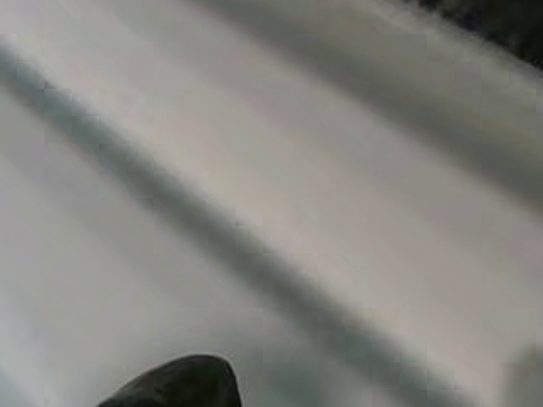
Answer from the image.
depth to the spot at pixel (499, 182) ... 14.3 centimeters
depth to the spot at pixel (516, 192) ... 14.1 centimeters
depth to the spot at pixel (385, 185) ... 15.6 centimeters
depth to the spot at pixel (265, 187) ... 17.2 centimeters
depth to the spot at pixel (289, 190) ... 16.8 centimeters
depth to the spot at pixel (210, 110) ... 18.2 centimeters
